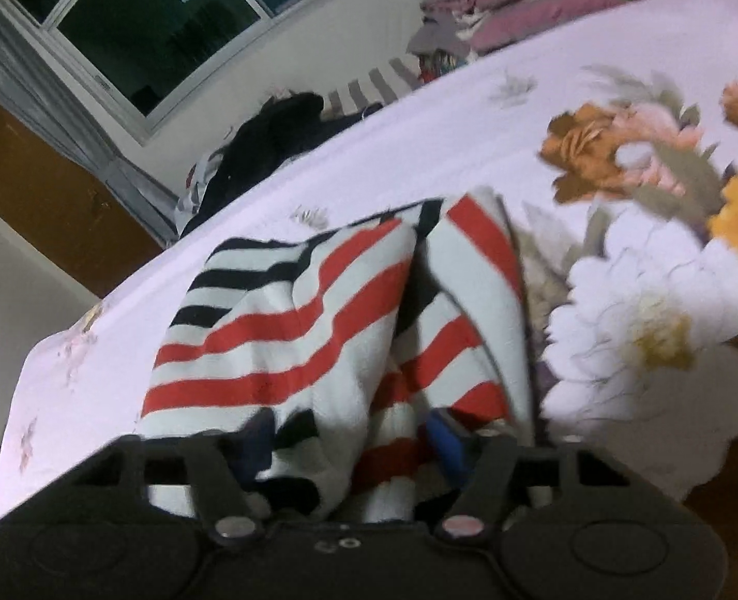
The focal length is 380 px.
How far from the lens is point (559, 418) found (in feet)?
0.492

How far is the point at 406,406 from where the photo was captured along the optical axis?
0.489 feet

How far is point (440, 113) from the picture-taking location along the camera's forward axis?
1.116 feet

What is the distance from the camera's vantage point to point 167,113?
1.573 meters

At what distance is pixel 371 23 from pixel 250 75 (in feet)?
1.959

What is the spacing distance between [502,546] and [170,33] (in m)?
2.063

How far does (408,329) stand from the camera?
0.578ft

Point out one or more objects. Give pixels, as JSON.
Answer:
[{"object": "striped garment", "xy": [307, 326]}]

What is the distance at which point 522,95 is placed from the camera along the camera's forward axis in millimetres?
291

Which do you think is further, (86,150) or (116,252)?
(116,252)

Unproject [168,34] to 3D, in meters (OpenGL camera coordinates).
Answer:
(-0.921, 1.289, -1.319)

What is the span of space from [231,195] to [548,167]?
1.049m

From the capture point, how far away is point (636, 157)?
0.637 feet

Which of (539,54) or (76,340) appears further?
(76,340)

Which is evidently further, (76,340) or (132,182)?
(132,182)

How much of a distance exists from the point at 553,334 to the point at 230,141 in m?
1.335

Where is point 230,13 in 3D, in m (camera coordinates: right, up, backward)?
(-0.609, 1.334, -1.316)

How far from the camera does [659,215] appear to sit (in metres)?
0.167
